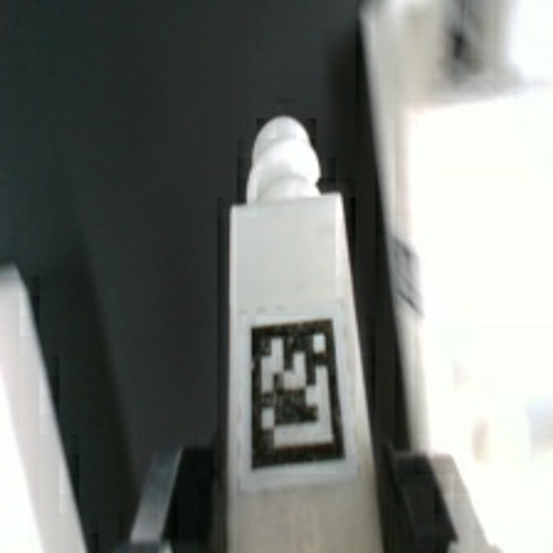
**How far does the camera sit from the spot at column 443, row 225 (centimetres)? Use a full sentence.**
The camera sees the spot at column 443, row 225 at a depth of 19.6cm.

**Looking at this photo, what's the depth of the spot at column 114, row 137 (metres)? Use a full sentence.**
In this image, the depth of the spot at column 114, row 137 is roughly 0.189m.

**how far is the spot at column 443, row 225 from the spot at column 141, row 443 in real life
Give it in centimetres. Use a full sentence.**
Between the spot at column 141, row 443 and the spot at column 443, row 225, the distance is 16.2cm.

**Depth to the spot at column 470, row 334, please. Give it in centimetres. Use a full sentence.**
The range from the camera to the spot at column 470, row 334 is 19.8cm.

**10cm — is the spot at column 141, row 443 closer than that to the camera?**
no

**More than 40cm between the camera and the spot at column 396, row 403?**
no

